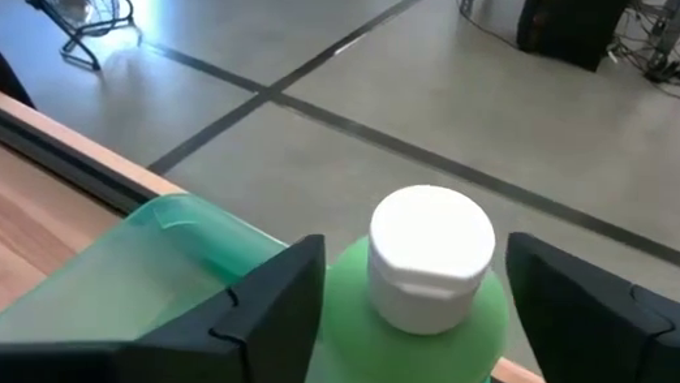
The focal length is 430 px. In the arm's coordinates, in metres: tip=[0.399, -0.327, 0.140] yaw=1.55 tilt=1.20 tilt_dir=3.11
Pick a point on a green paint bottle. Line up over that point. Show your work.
Green paint bottle: pixel (420, 304)
Spot straight below the gripper: (426, 253)
Offset right in the picture ≈ -0.004 m
Offset up in the picture ≈ -0.019 m
Picture right, in the arm's axes = (cos(yaw), sin(yaw)) = (cos(1.55), sin(1.55)) = (0.021, 1.000)
Picture up, in the arm's axes = (-sin(yaw), cos(yaw)) = (-1.000, 0.021)
Move = offset right × picture right + offset up × picture up = -0.004 × (0.021, 1.000) + (-0.019) × (-1.000, 0.021) = (0.019, -0.004) m
New position = tip + move = (0.399, -0.327) + (0.019, -0.004) = (0.418, -0.331) m
Length of the move = √(0.019² + (-0.004)²) = 0.019 m
Lined up before the move (within 0.02 m)? 0.019 < 0.02, so yes
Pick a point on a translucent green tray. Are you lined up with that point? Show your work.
Translucent green tray: pixel (167, 276)
Spot straight below the gripper: (426, 253)
Offset right in the picture ≈ -0.133 m
Offset up in the picture ≈ 0.074 m, after correcting for the viewing angle (in raw pixels, the point is below the landing spot)
Picture right, in the arm's axes = (cos(yaw), sin(yaw)) = (cos(1.55), sin(1.55)) = (0.021, 1.000)
Picture up, in the arm's axes = (-sin(yaw), cos(yaw)) = (-1.000, 0.021)
Move = offset right × picture right + offset up × picture up = -0.133 × (0.021, 1.000) + 0.074 × (-1.000, 0.021) = (-0.077, -0.131) m
New position = tip + move = (0.399, -0.327) + (-0.077, -0.131) = (0.322, -0.458) m
Length of the move = √((-0.077)² + (-0.131)²) = 0.152 m
Lined up (within 0.02 m)? 0.152 ≥ 0.02, so no
